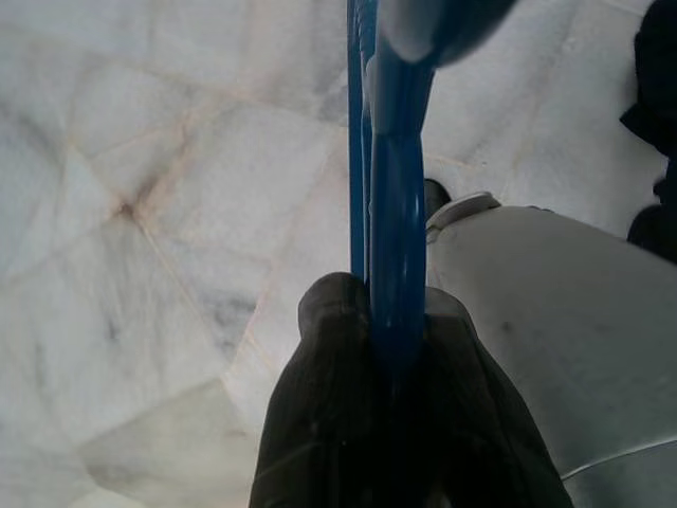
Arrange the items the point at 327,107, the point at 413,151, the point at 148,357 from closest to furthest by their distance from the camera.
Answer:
1. the point at 413,151
2. the point at 327,107
3. the point at 148,357

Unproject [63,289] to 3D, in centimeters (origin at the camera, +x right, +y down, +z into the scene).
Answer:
(-48.1, 6.1, 72.0)

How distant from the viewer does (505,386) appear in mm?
64

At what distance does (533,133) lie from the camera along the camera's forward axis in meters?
0.58

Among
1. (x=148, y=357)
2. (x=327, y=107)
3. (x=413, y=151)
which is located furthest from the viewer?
(x=148, y=357)

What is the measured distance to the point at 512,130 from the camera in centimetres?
58.6

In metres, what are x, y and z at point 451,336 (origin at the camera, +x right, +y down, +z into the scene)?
(0.017, 0.013, 0.069)

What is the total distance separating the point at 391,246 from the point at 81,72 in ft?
2.63

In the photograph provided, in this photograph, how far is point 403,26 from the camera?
6.2 cm

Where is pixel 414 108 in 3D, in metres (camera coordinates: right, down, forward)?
(0.010, -0.022, 0.065)

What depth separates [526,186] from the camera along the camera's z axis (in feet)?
1.95

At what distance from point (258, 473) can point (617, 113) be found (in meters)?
0.66

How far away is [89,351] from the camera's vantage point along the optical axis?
28.92 inches

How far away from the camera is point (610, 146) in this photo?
575 mm

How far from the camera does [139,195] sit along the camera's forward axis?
67.3cm

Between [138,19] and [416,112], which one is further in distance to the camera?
[138,19]

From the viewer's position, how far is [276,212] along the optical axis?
0.65m

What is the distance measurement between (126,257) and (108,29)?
35.6 centimetres

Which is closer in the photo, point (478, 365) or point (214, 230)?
point (478, 365)

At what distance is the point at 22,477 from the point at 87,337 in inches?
13.34

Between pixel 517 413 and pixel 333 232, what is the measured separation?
584mm

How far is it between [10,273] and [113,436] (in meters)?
0.34

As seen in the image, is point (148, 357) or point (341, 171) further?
point (148, 357)
